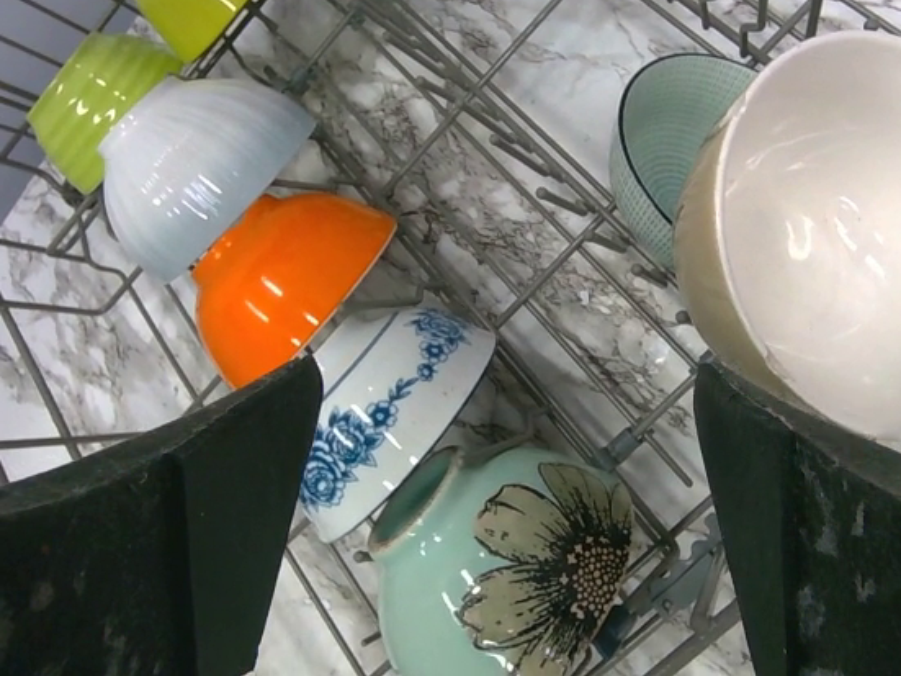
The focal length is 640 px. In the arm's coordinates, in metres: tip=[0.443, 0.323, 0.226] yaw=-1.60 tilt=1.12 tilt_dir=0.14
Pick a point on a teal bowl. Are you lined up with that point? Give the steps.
Teal bowl: pixel (677, 97)
Going straight down, the gripper lands at: (649, 411)
Error right in the picture ≈ 0.032 m
Error up in the picture ≈ 0.135 m
Picture right, in the arm's axes = (cos(yaw), sin(yaw)) = (cos(-1.60), sin(-1.60)) = (-0.029, -1.000)
Picture up, in the arm's axes = (-sin(yaw), cos(yaw)) = (1.000, -0.029)
Move = error right · picture right + error up · picture up = 0.032 · (-0.029, -1.000) + 0.135 · (1.000, -0.029) = (0.134, -0.036) m
Target = tip + move = (0.443, 0.323) + (0.134, -0.036) = (0.577, 0.287) m
Length of the move = √(0.134² + (-0.036)²) = 0.139 m
Lined up (within 0.02 m)? 0.139 ≥ 0.02, so no
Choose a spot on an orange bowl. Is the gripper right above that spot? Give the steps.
Orange bowl: pixel (282, 269)
Going straight down, the gripper lands at: (649, 411)
Error right in the picture ≈ -0.138 m
Error up in the picture ≈ 0.060 m
Picture right, in the arm's axes = (cos(yaw), sin(yaw)) = (cos(-1.60), sin(-1.60)) = (-0.029, -1.000)
Picture up, in the arm's axes = (-sin(yaw), cos(yaw)) = (1.000, -0.029)
Move = error right · picture right + error up · picture up = -0.138 · (-0.029, -1.000) + 0.060 · (1.000, -0.029) = (0.064, 0.136) m
Target = tip + move = (0.443, 0.323) + (0.064, 0.136) = (0.507, 0.459) m
Length of the move = √(0.064² + 0.136²) = 0.150 m
Lined up (within 0.02 m)? 0.150 ≥ 0.02, so no
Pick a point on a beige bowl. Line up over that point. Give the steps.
Beige bowl: pixel (862, 220)
Going straight down, the gripper lands at: (649, 411)
Error right in the picture ≈ 0.092 m
Error up in the picture ≈ 0.053 m
Picture right, in the arm's axes = (cos(yaw), sin(yaw)) = (cos(-1.60), sin(-1.60)) = (-0.029, -1.000)
Picture up, in the arm's axes = (-sin(yaw), cos(yaw)) = (1.000, -0.029)
Move = error right · picture right + error up · picture up = 0.092 · (-0.029, -1.000) + 0.053 · (1.000, -0.029) = (0.050, -0.094) m
Target = tip + move = (0.443, 0.323) + (0.050, -0.094) = (0.493, 0.229) m
Length of the move = √(0.050² + (-0.094)²) = 0.106 m
Lined up to begin with (within 0.02 m)? 0.106 ≥ 0.02, so no
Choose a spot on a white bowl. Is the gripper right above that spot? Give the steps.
White bowl: pixel (201, 146)
Going straight down, the gripper lands at: (649, 411)
Error right in the picture ≈ -0.179 m
Error up in the picture ≈ 0.120 m
Picture right, in the arm's axes = (cos(yaw), sin(yaw)) = (cos(-1.60), sin(-1.60)) = (-0.029, -1.000)
Picture up, in the arm's axes = (-sin(yaw), cos(yaw)) = (1.000, -0.029)
Move = error right · picture right + error up · picture up = -0.179 · (-0.029, -1.000) + 0.120 · (1.000, -0.029) = (0.125, 0.176) m
Target = tip + move = (0.443, 0.323) + (0.125, 0.176) = (0.568, 0.499) m
Length of the move = √(0.125² + 0.176²) = 0.216 m
Lined up (within 0.02 m)? 0.216 ≥ 0.02, so no
